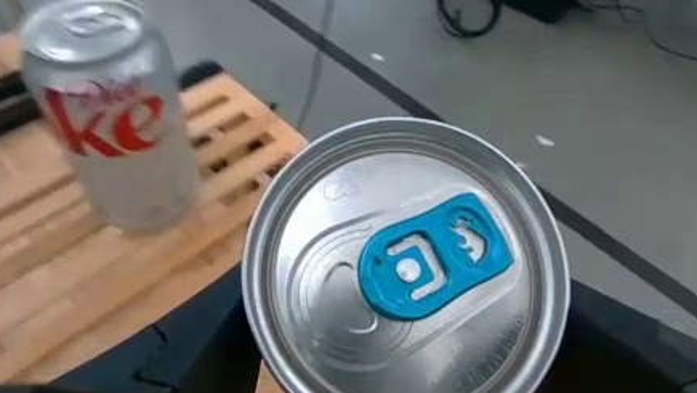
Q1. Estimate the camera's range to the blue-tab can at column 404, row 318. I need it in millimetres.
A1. Somewhere near 81 millimetres.

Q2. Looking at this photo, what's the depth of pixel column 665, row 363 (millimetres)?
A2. That's 63 millimetres.

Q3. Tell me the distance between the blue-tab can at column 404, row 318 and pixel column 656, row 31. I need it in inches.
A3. approx 110.2 inches

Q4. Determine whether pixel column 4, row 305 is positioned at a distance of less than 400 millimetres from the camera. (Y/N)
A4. Y.

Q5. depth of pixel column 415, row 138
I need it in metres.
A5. The camera is 0.091 metres from pixel column 415, row 138.

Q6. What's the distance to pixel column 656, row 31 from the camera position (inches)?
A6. Depth: 93.2 inches.

